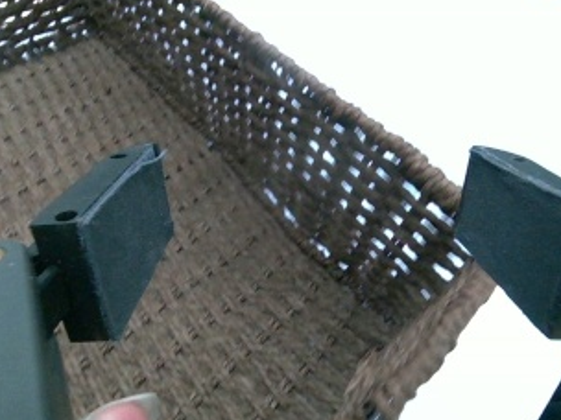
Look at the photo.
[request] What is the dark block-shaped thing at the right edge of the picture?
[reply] It is one of the gripper's jaws, with a dark flat pad.
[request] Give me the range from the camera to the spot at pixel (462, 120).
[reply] around 35.5 cm
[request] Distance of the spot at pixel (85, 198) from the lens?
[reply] around 7.8 cm
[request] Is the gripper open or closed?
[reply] The gripper is open, with a wide gap between its two jaws.
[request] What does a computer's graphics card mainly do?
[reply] It produces the images that are shown on the screen.
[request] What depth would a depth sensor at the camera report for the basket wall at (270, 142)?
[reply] around 23.5 cm
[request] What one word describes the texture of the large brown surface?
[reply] Woven
